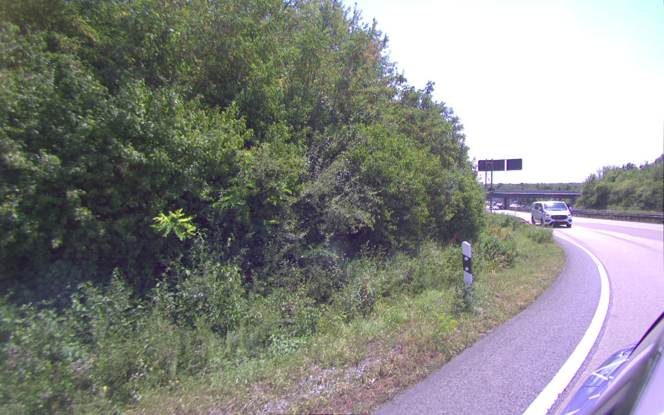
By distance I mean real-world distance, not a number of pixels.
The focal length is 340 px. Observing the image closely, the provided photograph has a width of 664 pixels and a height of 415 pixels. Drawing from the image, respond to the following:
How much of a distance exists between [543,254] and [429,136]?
5.96 metres

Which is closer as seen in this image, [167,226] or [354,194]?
[167,226]

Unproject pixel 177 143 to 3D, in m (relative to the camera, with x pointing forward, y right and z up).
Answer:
(5.21, -2.27, 0.88)

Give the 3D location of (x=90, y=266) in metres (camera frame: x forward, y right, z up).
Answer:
(4.72, -3.27, -0.84)

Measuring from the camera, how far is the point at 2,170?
14.2ft

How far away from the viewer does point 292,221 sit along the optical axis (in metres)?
6.53

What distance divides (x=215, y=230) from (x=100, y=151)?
6.34ft

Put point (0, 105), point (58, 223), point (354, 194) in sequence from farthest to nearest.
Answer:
point (354, 194)
point (58, 223)
point (0, 105)

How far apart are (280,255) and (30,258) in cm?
375

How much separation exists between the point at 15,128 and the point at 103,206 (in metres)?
1.37

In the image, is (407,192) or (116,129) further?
(407,192)

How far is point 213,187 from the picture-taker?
223 inches

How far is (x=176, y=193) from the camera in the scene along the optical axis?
6.14m

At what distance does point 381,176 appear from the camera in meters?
8.36

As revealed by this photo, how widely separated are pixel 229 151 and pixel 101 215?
6.99ft

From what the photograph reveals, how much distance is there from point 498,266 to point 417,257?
3.37 m

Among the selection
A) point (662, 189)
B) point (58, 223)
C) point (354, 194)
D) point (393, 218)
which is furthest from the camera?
point (662, 189)

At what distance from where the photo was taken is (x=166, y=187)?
5.35 m

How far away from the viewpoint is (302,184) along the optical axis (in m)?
7.40

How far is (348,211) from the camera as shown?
682cm

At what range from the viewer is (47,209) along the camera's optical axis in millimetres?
4509

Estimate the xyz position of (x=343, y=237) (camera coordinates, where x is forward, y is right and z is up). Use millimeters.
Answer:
(8321, 400, -792)

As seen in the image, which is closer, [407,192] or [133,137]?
[133,137]
